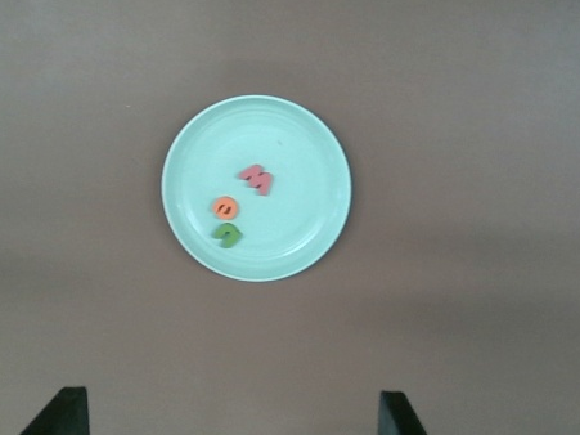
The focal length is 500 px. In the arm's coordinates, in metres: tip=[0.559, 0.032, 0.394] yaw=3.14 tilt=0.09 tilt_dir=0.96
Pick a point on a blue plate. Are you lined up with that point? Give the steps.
Blue plate: pixel (288, 225)
Going straight down, the gripper lands at: (275, 208)
Gap right in the picture ≈ 0.014 m
Gap up in the picture ≈ -0.020 m
Picture right, in the arm's axes = (cos(yaw), sin(yaw)) = (cos(3.14), sin(3.14)) = (-1.000, 0.002)
Picture up, in the arm's axes = (-sin(yaw), cos(yaw)) = (-0.002, -1.000)
Move = gap right × picture right + gap up × picture up = 0.014 × (-1.000, 0.002) + (-0.020) × (-0.002, -1.000) = (-0.014, 0.020) m
Target = tip + move = (0.559, 0.032) + (-0.014, 0.020) = (0.545, 0.052) m
Distance to move = √((-0.014)² + 0.020²) = 0.024 m
Lined up (within 0.02 m)? 0.024 ≥ 0.02, so no
